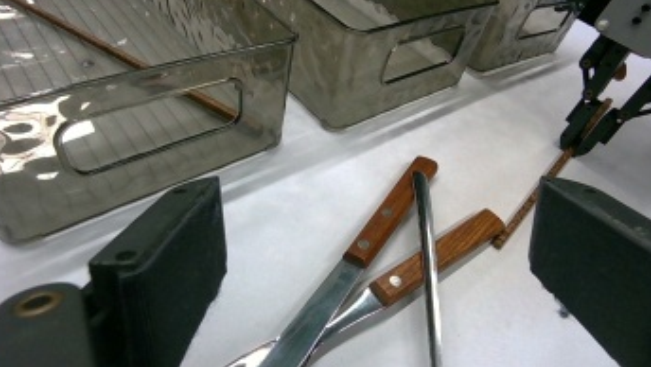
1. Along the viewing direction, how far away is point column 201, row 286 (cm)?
Around 8.8 centimetres.
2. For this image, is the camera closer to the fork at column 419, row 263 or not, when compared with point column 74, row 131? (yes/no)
Yes.
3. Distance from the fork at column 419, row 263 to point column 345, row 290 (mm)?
Around 41 millimetres.
